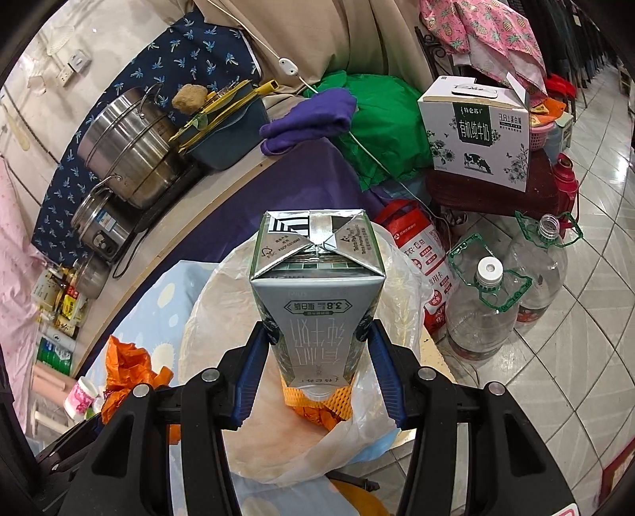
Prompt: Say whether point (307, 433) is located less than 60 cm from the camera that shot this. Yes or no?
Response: yes

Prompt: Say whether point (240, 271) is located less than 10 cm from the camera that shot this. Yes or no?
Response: no

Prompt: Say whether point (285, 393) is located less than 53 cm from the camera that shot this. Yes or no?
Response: yes

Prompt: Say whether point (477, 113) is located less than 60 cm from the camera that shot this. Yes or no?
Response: yes

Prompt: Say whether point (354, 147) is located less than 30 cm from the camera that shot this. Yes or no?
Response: no

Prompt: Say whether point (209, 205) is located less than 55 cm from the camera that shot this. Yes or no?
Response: yes

